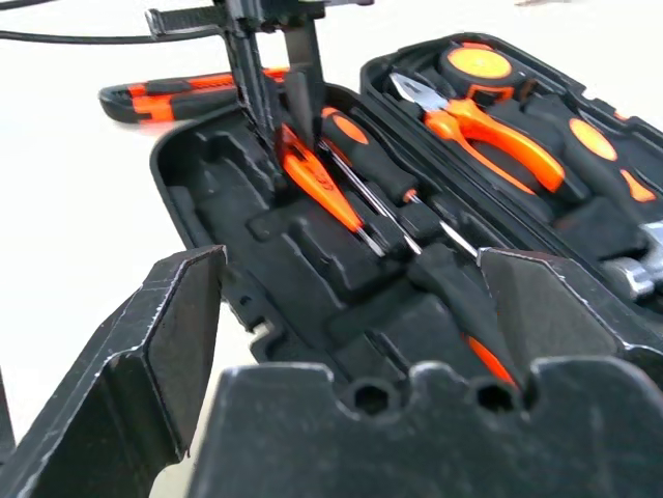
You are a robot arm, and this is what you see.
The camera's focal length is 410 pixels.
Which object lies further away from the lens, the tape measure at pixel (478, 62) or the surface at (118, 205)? The tape measure at pixel (478, 62)
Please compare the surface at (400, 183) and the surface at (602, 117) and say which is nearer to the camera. The surface at (400, 183)
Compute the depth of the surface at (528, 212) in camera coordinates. 218 millimeters
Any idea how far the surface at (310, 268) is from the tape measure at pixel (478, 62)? 204 millimeters
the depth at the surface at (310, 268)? 205 millimeters
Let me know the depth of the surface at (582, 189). 233 millimeters
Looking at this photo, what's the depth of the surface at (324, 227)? 212 millimeters
